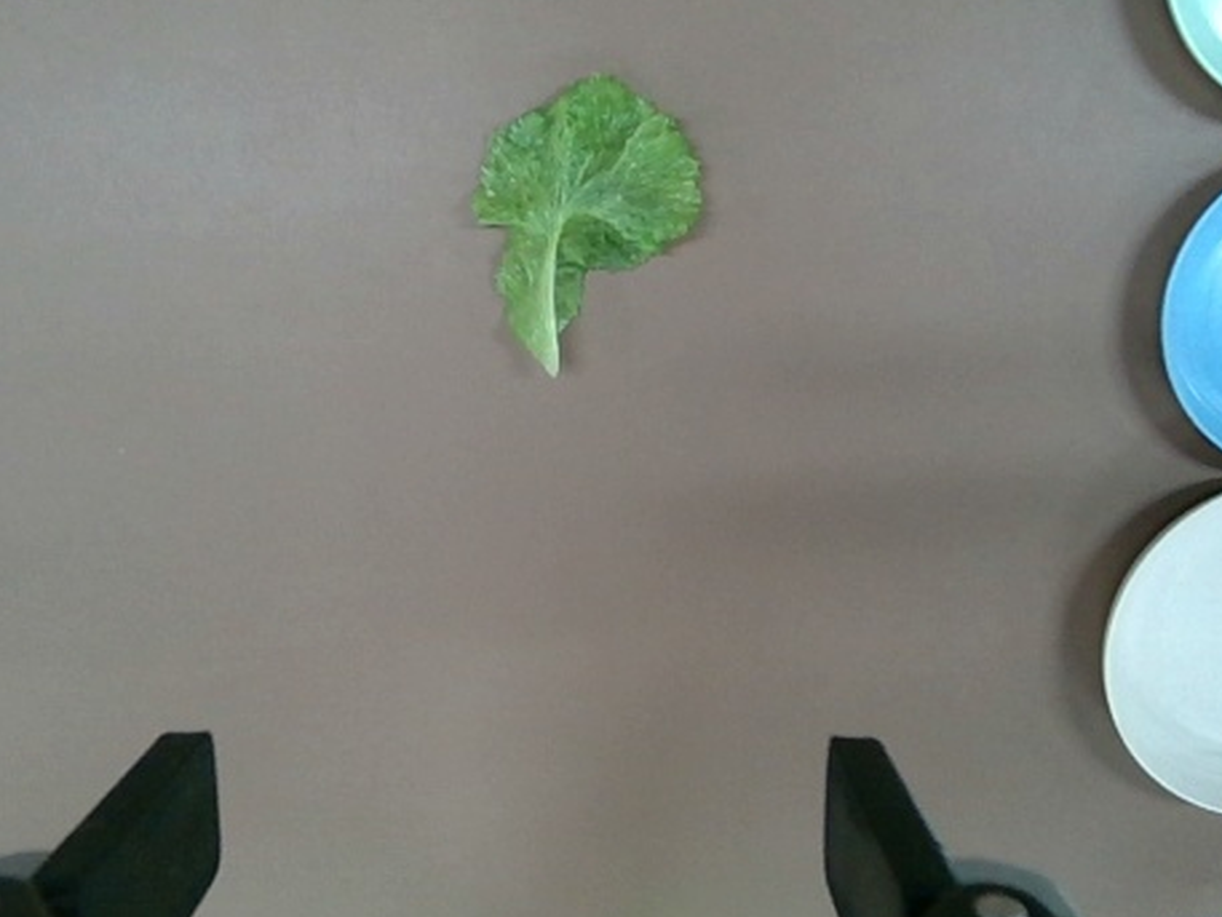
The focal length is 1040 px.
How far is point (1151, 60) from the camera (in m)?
0.61
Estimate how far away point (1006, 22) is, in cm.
60.2
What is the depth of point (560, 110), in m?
0.60
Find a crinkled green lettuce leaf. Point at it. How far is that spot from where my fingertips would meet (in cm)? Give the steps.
Where the fingertips would meet: at (520, 796), depth ~ 16.4 cm
Crinkled green lettuce leaf: at (592, 177), depth ~ 60.4 cm
Ahead = object depth - fingertip depth = 60.4 - 16.4 = 44.0 cm
Right of the fingertips ~ 1.4 cm
Down from the fingertips ~ -19.4 cm
Total distance = sqrt(ahead**2 + right**2 + down**2) = sqrt(44.0**2 + 1.4**2 + (-19.4)**2) = 48.1 cm
